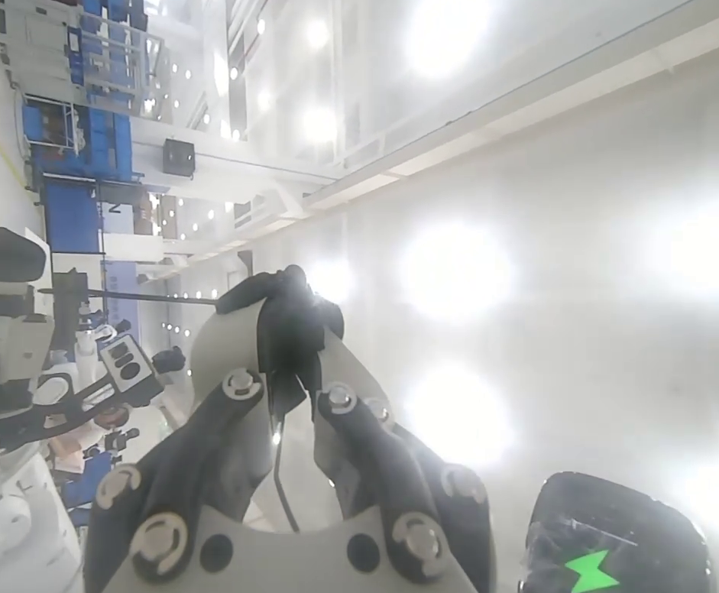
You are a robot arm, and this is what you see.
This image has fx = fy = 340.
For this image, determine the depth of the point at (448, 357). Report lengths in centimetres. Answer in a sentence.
The z-distance from the camera to the point at (448, 357) is 455.3 centimetres.
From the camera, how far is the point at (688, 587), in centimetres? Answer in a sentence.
Along the camera's viewing axis, the point at (688, 587) is 38.6 centimetres out.
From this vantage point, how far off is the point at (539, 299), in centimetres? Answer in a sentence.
Looking through the camera, the point at (539, 299) is about 397.4 centimetres away.
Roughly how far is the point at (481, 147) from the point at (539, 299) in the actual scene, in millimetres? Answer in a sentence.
The actual distance between the point at (481, 147) and the point at (539, 299) is close to 1877 millimetres.
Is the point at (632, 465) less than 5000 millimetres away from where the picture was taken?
yes
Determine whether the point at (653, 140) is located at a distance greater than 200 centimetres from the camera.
yes
